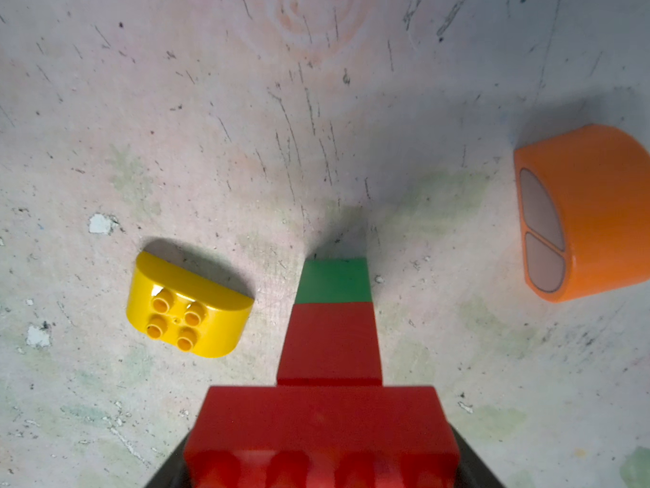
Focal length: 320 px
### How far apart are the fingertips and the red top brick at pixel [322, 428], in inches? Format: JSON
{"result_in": 1.3}

